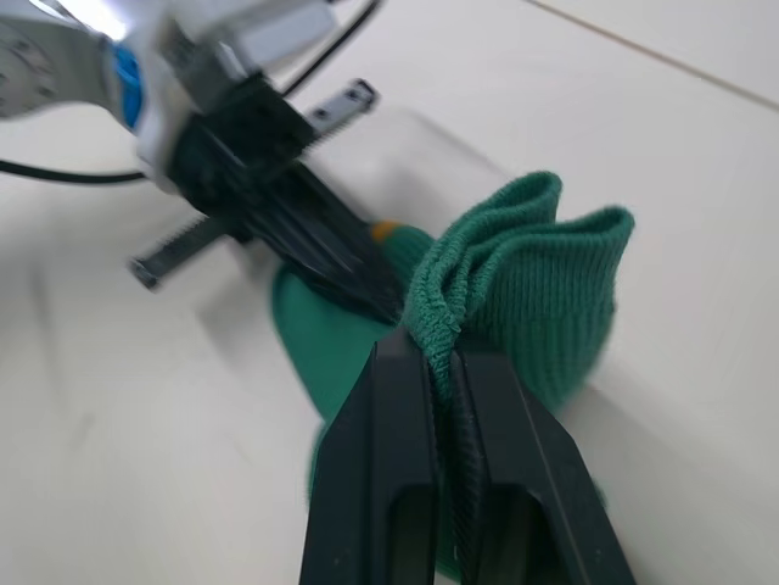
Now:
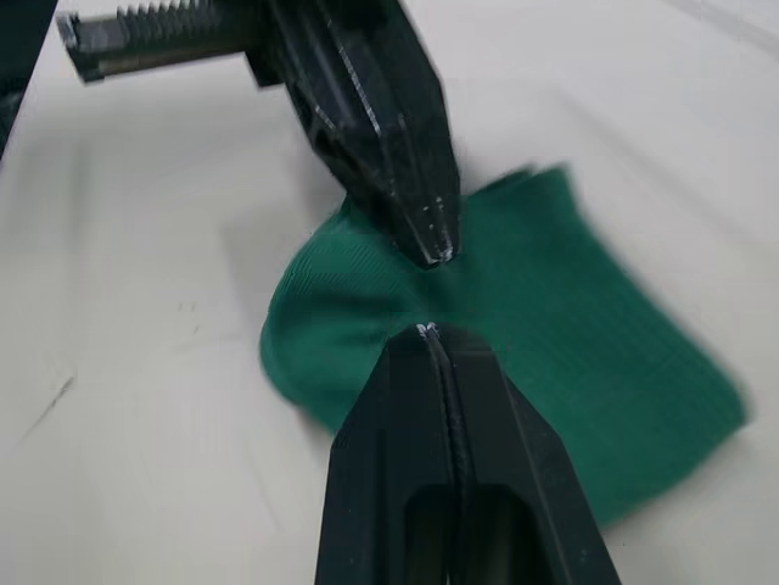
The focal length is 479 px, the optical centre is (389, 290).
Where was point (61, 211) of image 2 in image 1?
[82, 335]
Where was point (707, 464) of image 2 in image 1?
[580, 408]
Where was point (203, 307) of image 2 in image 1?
[220, 385]
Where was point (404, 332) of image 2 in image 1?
on the gripper
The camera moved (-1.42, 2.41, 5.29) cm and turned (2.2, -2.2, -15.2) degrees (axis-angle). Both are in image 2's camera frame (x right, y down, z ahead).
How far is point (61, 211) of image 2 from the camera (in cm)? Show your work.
Same point in image 1: (82, 335)
Lens distortion: small
Without the rotation = (82, 335) rotated by (-2.2, 2.2, 15.2) degrees = (103, 274)
Shift in y = 274 - 211 = 63 px
Pixels from centre = 274 - 290 = -16 px
Depth = (focal length × move down - pixels from centre × move ahead) / shift = (479 × 2.41 - (-16) × 5.29) / 63 = (1154.39 - (-84.64)) / 63 = 1239.03 / 63 = 19.7 cm
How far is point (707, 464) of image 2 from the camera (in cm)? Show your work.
Same point in image 1: (580, 408)
Lens distortion: small
Without the rotation = (580, 408) rotated by (-2.2, 2.2, 15.2) degrees = (563, 479)
Shift in x = 563 - 707 = -144 px
Pixels from centre = 563 - 389 = 174 px
Depth = (focal length × move right - pixels from centre × move ahead) / shift = (479 × (-1.42) - 174 × 5.29) / (-144) = (-680.18 - 920.46) / (-144) = -1600.64 / (-144) = 11.1 cm
